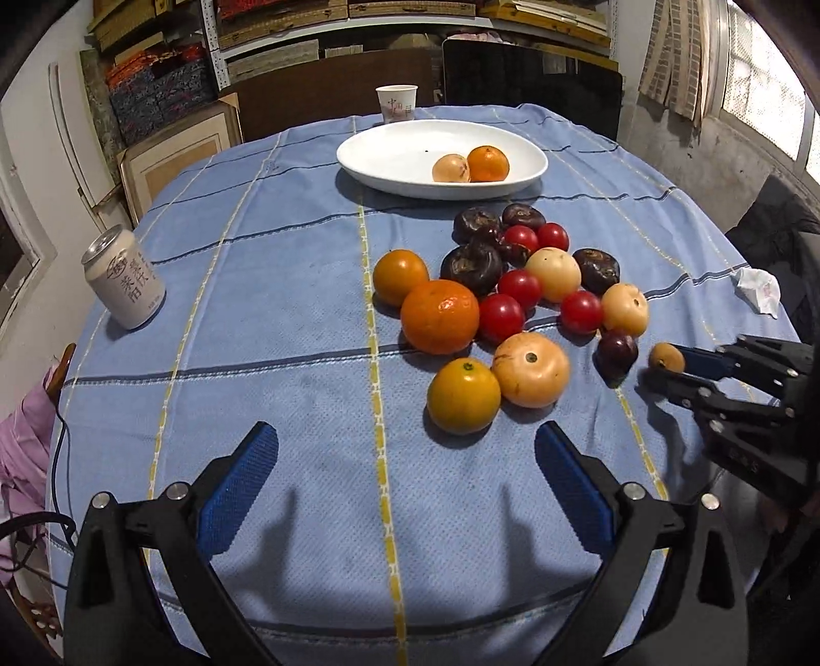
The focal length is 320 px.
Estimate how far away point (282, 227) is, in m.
0.291
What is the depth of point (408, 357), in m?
0.192
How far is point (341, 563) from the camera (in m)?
0.120
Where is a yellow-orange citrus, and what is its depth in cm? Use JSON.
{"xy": [464, 396], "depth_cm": 14.2}
